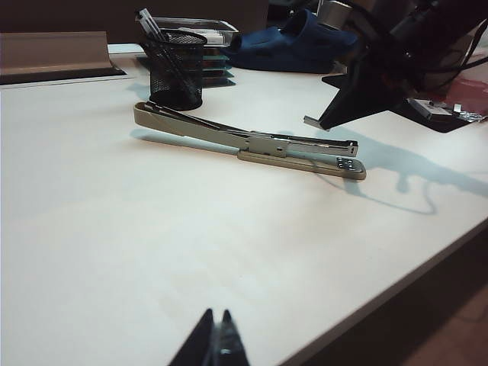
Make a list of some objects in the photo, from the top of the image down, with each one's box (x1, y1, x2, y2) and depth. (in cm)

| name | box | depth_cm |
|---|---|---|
| blue clog shoe | [221, 9, 358, 73] | 74.6 |
| clear plastic box | [153, 18, 239, 47] | 67.1 |
| stacked plastic tray | [154, 18, 238, 88] | 66.8 |
| black mesh pen holder | [143, 30, 207, 111] | 51.1 |
| beige stapler | [133, 101, 366, 180] | 44.0 |

